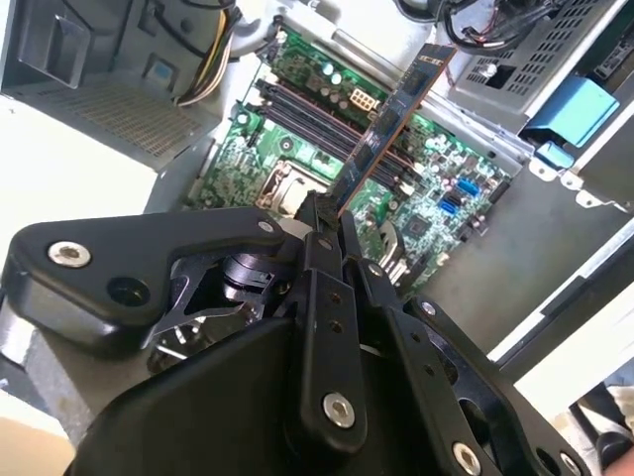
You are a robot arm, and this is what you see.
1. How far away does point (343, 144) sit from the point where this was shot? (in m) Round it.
0.34 m
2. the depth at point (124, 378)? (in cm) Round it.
6 cm
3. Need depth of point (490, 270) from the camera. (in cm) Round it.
33 cm
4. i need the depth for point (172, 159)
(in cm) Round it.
24 cm
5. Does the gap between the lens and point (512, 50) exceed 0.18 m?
yes
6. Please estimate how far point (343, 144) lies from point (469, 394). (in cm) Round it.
27 cm
